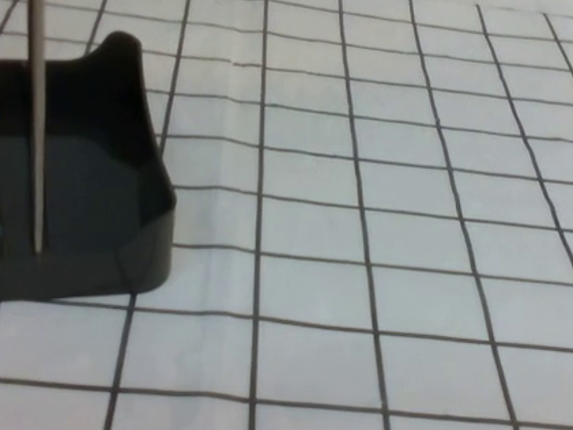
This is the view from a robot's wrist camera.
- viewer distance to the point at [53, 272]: 12.4 in
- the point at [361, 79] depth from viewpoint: 19.1 in
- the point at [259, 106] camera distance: 17.7 in
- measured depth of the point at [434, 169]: 16.8 in
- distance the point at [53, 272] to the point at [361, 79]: 9.3 in
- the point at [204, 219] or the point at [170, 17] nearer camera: the point at [204, 219]
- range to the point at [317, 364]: 12.4 in
